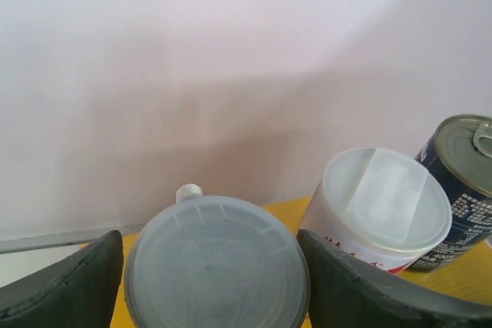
Input: Is the grey-lidded can at (x=455, y=156) sitting left or right of the fingertips? Use a full sentence.
Output: Horizontally, the grey-lidded can at (x=455, y=156) is offset from the gripper to the right.
Input: How far ahead along the tool axis is the grey-lidded can at (x=455, y=156) from the TCP? Use a full sentence.
Output: Depth-wise, along the approach, the grey-lidded can at (x=455, y=156) lies in front of the fingers by 0.077 m.
